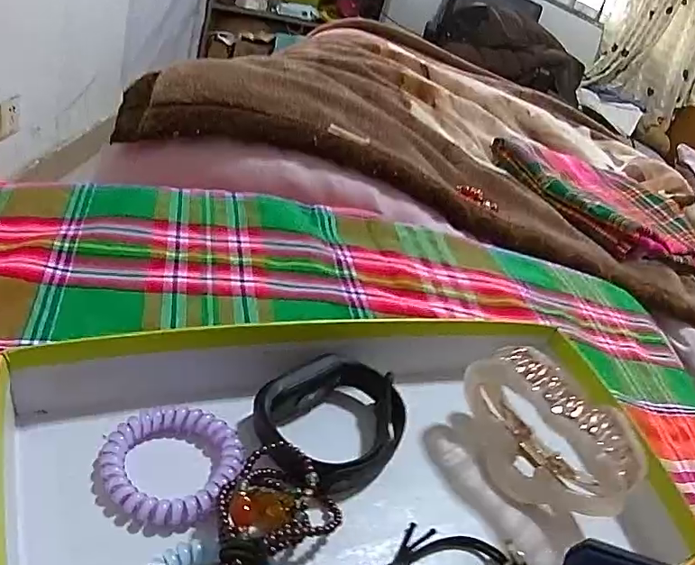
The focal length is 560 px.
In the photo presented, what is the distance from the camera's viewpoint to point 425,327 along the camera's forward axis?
25.8 centimetres

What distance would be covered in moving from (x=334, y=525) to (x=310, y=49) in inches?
36.72

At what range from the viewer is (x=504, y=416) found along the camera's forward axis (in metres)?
0.235

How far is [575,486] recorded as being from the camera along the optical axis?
0.212m

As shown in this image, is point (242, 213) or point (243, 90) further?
point (243, 90)

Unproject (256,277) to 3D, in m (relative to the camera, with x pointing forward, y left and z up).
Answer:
(0.304, 0.050, 0.003)

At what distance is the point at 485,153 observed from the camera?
0.863 m

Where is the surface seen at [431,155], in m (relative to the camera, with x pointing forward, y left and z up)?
(0.631, -0.098, 0.151)

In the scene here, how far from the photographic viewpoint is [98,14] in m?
1.309

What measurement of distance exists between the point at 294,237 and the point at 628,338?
268 mm

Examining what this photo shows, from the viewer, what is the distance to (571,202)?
72.7cm

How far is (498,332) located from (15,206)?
0.963 feet

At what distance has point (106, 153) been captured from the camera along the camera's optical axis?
0.493 metres

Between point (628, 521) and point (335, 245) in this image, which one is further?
point (335, 245)

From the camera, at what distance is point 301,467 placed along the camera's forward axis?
7.34 inches

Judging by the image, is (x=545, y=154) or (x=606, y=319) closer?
(x=606, y=319)

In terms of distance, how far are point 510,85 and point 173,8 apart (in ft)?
3.839

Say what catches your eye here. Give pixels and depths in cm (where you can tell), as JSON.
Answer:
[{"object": "white tray", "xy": [0, 503], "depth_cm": 12.8}, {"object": "black band", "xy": [333, 423]}, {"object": "beaded bracelet", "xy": [275, 516]}, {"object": "purple coil tie", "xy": [169, 469]}]
